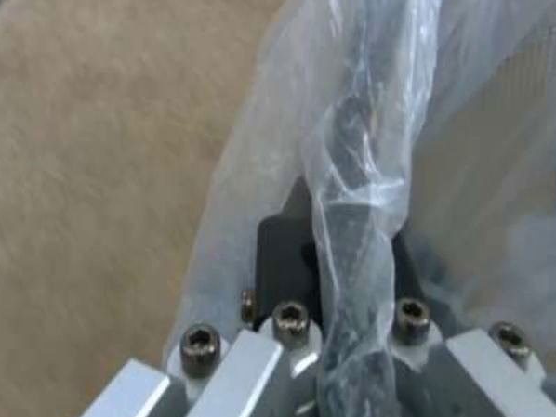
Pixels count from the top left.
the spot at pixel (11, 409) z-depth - 37 cm
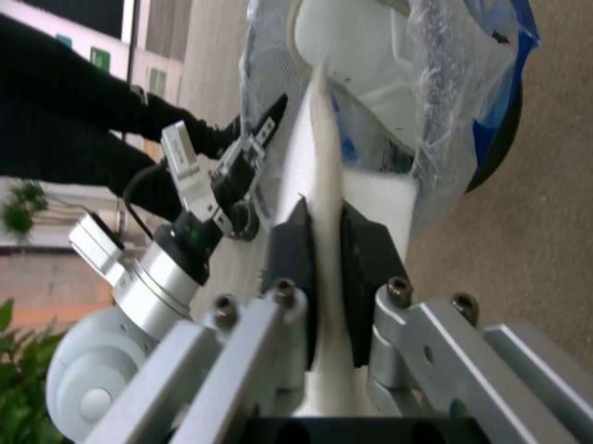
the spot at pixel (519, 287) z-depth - 43 cm
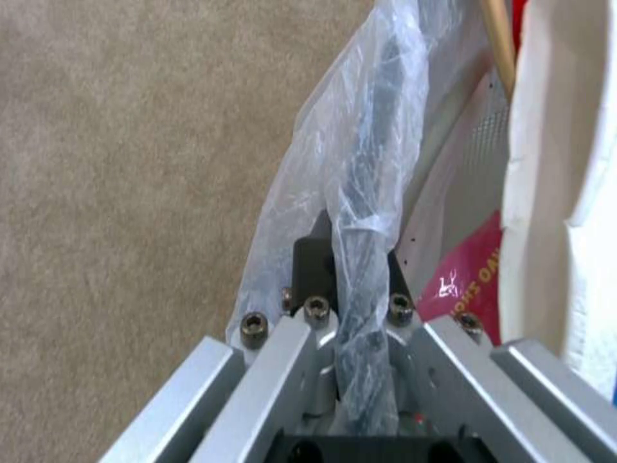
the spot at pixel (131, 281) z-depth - 37 cm
